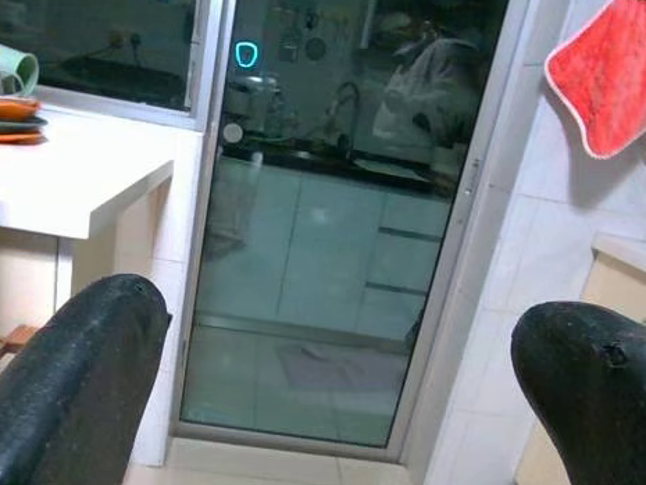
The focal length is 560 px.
What's the distance to point (585, 24) from the camera position? No need to be exact.
=> 1084 millimeters
What's the distance to the red towel at (616, 56) from the camera position? No need to be exact.
=> 1063 millimeters
What's the distance to point (20, 255) from the camera position? No need to be exact.
=> 633 millimeters
What's the distance to point (15, 402) from the camera position? No need to be exact.
=> 60 millimeters
